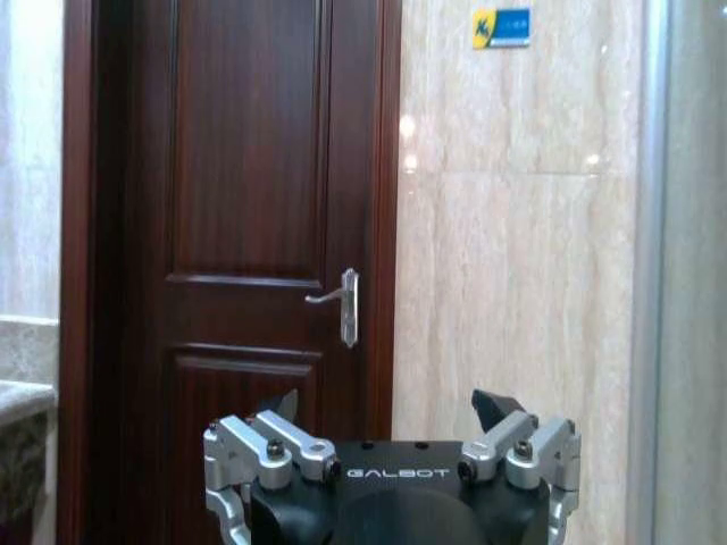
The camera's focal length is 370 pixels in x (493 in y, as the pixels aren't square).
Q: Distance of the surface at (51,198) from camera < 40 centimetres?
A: Nope.
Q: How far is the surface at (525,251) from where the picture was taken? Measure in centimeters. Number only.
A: 78.8
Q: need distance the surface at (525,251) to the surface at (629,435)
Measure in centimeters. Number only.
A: 35.1
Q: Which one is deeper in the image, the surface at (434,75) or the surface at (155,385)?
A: surface at (155,385)
